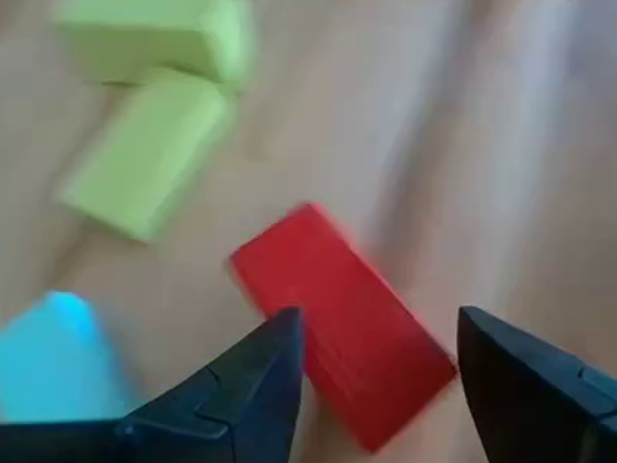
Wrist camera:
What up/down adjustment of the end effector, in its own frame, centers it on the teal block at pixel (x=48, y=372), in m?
Down 0.020 m.

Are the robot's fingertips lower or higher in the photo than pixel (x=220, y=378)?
Higher.

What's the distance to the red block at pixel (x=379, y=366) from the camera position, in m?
About 0.110 m.

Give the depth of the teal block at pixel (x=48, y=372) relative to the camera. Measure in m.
About 0.125 m.

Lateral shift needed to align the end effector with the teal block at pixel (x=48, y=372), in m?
Left 0.089 m.

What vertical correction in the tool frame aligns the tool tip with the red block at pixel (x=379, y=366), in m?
Down 0.009 m.

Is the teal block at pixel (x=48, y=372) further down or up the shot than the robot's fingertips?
Down.

